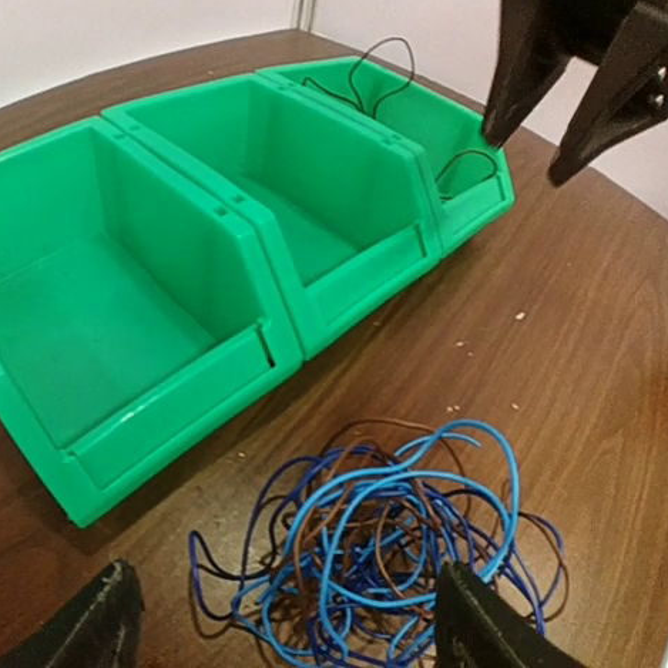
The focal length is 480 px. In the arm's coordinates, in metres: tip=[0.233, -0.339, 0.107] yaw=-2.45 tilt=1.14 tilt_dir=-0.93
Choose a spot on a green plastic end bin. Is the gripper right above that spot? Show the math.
Green plastic end bin: at (114, 304)
Spot straight below the gripper: (255, 633)
Error right in the picture ~ -0.087 m
Error up in the picture ~ 0.162 m
Picture right, in the arm's axes = (cos(yaw), sin(yaw)) = (cos(-2.45), sin(-2.45)) = (-0.770, -0.638)
Picture up, in the arm's axes = (-sin(yaw), cos(yaw)) = (0.638, -0.770)
Move = error right * picture right + error up * picture up = -0.087 * (-0.770, -0.638) + 0.162 * (0.638, -0.770) = (0.170, -0.069) m
New position = tip + move = (0.233, -0.339) + (0.170, -0.069) = (0.403, -0.408) m
Distance to move = sqrt(0.170**2 + (-0.069)**2) = 0.183 m
Lined up (within 0.02 m)? 0.183 >= 0.02, so no
